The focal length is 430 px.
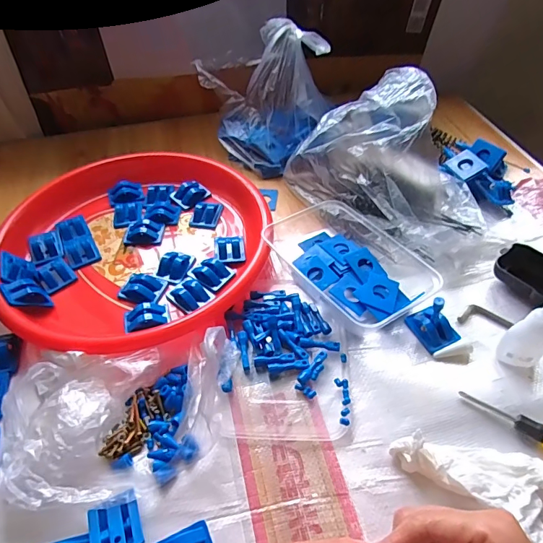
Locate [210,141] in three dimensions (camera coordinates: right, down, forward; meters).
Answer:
(-0.095, -0.204, 0.673)

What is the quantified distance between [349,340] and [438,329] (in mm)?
83

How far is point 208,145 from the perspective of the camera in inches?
26.25

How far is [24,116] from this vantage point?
0.68 meters

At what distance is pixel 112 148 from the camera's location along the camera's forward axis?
672 millimetres

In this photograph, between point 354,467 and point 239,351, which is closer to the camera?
point 354,467

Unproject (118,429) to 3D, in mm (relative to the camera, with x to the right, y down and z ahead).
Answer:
(-125, 129, 351)

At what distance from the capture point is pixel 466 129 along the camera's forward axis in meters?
0.67

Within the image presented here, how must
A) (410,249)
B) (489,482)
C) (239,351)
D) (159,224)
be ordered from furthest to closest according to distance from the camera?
(159,224) > (410,249) > (239,351) > (489,482)

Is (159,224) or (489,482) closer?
(489,482)

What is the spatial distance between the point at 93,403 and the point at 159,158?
34.5 centimetres

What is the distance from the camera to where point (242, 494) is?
12.73 inches

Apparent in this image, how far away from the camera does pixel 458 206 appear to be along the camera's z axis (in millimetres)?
497

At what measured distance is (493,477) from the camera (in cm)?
31.4

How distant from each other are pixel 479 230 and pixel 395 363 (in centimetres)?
19.0

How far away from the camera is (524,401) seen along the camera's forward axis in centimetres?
36.1

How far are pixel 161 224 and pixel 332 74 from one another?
1.469 ft

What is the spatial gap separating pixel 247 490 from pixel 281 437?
0.05 metres

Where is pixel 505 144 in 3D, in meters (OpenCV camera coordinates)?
(0.348, -0.189, 0.640)

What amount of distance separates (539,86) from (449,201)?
67.2 cm

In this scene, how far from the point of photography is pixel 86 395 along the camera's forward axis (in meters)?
0.35

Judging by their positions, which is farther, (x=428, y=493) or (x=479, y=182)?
(x=479, y=182)

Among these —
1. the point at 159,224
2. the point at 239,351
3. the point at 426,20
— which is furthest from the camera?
the point at 426,20
